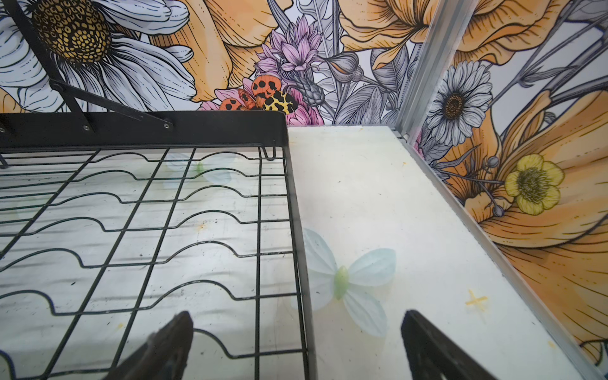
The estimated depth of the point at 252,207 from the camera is 9.2 inches.
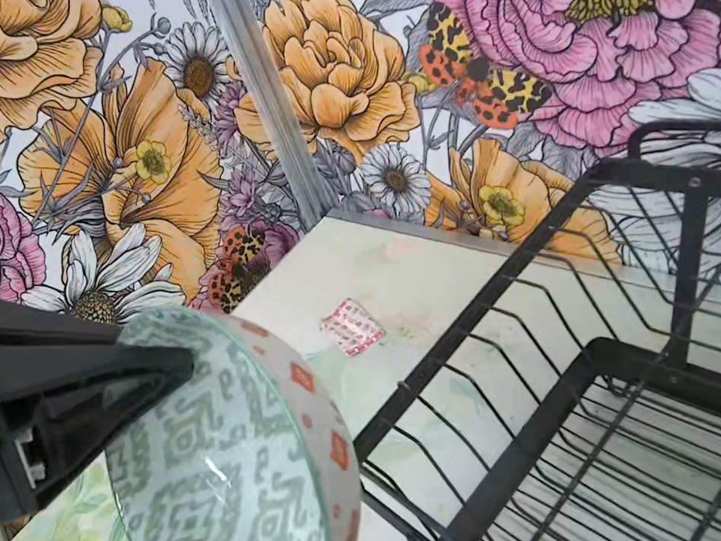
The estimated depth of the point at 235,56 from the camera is 31.3 inches.
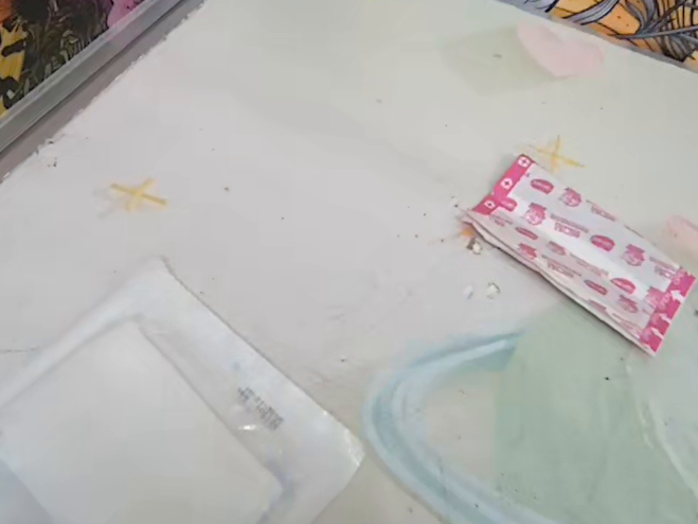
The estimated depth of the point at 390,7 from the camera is 16.0 inches.
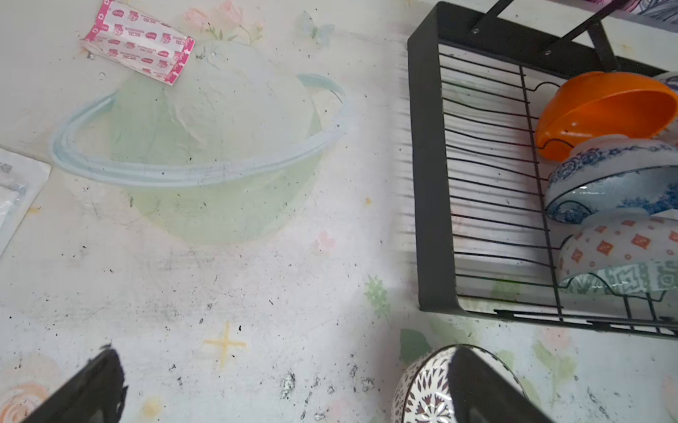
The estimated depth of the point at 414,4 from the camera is 16.7 inches.
